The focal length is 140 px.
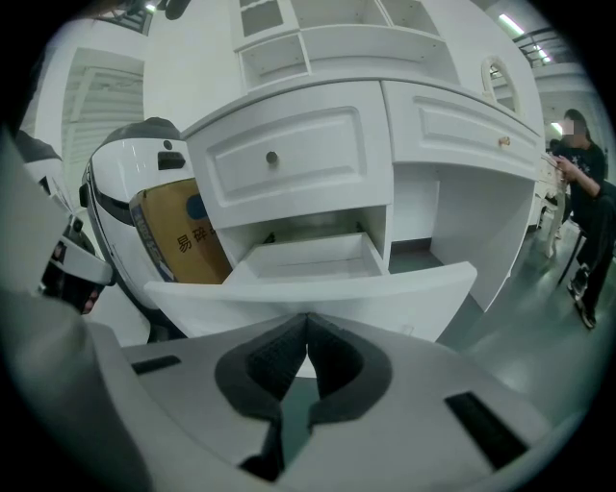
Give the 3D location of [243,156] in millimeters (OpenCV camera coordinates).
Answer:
(-115, -160, 226)

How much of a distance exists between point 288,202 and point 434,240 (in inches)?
41.72

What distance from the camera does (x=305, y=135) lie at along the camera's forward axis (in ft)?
0.664

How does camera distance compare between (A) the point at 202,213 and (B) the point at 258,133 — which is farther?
(A) the point at 202,213

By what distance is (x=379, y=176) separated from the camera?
0.218 m

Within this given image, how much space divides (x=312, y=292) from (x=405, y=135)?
10.94 inches

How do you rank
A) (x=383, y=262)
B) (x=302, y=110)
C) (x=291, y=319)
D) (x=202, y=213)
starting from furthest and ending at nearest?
(x=202, y=213), (x=383, y=262), (x=302, y=110), (x=291, y=319)

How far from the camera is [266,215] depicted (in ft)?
0.901

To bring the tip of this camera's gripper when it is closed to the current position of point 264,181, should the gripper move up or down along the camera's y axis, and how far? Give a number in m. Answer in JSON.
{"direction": "up", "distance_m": 0.168}

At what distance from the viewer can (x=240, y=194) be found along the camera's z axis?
10.33 inches

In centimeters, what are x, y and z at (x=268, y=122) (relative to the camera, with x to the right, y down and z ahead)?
(-6.6, -20.4, 19.6)

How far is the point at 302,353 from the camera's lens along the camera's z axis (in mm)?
97

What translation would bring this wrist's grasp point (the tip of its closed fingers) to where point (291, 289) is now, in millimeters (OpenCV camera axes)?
(-7, -15, 10)

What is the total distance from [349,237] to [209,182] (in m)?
0.360

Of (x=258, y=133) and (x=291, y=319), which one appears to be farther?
(x=258, y=133)

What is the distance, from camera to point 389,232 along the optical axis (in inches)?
10.81

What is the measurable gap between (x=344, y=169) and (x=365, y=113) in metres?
0.100

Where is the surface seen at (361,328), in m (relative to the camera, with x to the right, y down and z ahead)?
(0.033, 0.052, 0.079)

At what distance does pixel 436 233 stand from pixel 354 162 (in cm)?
97.1

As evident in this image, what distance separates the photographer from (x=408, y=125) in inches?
6.68

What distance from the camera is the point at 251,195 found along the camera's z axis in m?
0.261

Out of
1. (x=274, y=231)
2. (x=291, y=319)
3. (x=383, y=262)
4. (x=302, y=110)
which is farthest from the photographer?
(x=274, y=231)

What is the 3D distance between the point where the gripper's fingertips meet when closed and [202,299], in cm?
11.0

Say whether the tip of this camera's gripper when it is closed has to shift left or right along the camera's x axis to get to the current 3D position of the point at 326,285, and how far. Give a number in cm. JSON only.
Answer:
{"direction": "right", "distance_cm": 2.2}

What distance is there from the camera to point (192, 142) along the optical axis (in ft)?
0.706

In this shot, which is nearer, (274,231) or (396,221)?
(274,231)

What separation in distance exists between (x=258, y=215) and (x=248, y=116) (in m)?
0.184
